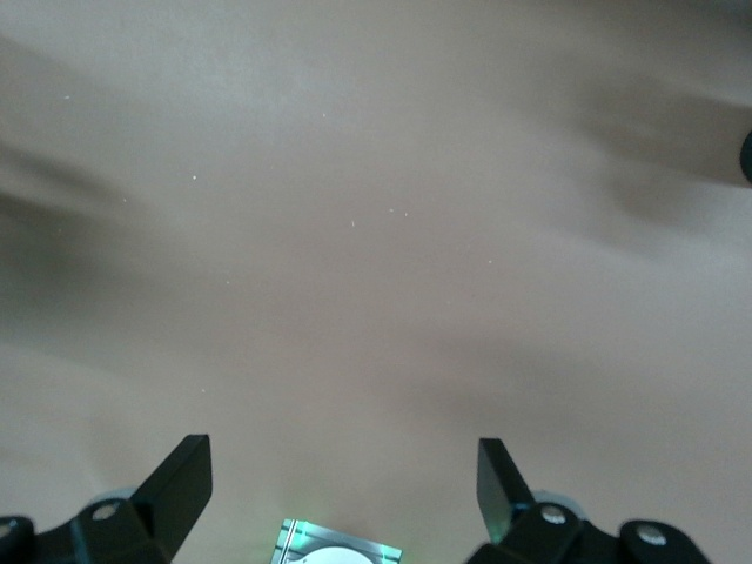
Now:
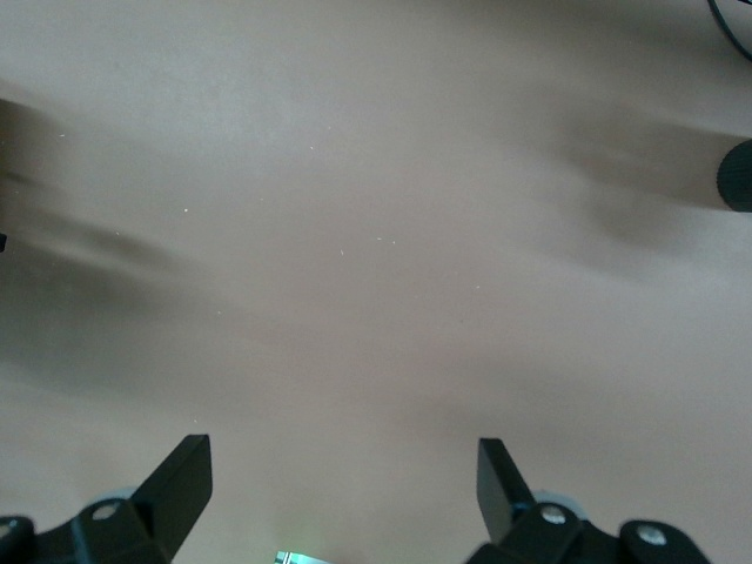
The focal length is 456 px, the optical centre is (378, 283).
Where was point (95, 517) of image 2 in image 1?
on the gripper
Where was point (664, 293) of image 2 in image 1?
[679, 271]
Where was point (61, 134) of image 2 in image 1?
[66, 95]
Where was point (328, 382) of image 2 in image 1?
[336, 354]
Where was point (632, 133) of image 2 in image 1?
[655, 105]
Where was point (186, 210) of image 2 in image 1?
[194, 177]
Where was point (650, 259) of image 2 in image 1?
[666, 236]
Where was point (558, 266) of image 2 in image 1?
[573, 242]
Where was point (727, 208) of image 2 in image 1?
[749, 185]
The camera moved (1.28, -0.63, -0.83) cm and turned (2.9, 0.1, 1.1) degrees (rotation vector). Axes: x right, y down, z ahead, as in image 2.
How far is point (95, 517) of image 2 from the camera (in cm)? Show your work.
Match in image 1: it moves with the camera, so can't triangulate
Depth ≈ 10.4 cm
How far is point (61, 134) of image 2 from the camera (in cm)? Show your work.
Match in image 1: (66, 95)
Lens distortion: small
With the camera's turn undone = (66, 95) rotated by (-2.9, -0.1, -1.1) degrees = (67, 127)
Disparity in y = 127 − 134 = -7 px, too small to triangulate
Depth ≈ 60.6 cm
